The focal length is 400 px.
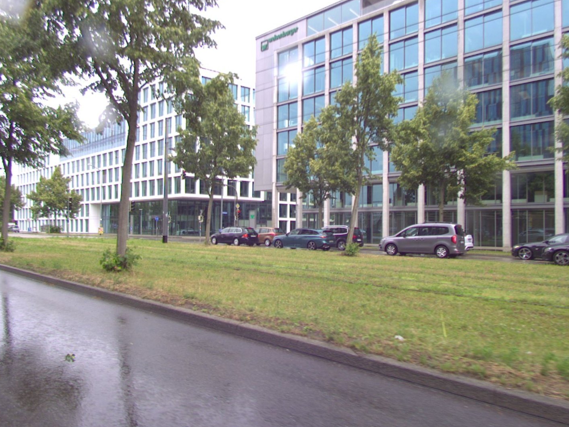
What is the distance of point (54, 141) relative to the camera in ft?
50.8

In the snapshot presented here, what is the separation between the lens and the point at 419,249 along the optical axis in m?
21.3

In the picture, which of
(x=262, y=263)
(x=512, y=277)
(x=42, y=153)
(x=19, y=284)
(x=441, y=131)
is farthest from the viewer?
(x=441, y=131)

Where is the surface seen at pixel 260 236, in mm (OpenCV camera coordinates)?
(-2028, 1819, 32842)

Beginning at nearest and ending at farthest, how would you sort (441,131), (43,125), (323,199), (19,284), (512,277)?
(19,284) → (512,277) → (43,125) → (441,131) → (323,199)

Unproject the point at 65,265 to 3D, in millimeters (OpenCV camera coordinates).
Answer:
(-6271, 1455, 11257)

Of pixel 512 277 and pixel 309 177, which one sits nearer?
pixel 512 277

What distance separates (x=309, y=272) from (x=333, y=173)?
70.8 feet

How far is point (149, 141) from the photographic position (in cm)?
7263

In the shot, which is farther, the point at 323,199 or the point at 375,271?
the point at 323,199

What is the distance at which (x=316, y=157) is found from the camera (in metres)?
36.0

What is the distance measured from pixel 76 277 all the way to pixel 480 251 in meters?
28.7

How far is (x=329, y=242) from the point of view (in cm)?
2515

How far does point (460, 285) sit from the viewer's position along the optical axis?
8854 mm

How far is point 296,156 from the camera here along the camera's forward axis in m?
34.0

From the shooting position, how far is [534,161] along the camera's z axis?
34.2 meters

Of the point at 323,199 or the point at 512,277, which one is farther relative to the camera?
the point at 323,199

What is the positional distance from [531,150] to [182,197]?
49.1 metres

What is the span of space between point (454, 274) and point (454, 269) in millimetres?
1866

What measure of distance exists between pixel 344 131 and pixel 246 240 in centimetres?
1304

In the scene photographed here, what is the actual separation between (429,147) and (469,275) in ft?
59.5

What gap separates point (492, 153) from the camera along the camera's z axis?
93.9ft

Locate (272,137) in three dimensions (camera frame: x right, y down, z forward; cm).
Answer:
(-154, -970, 5298)
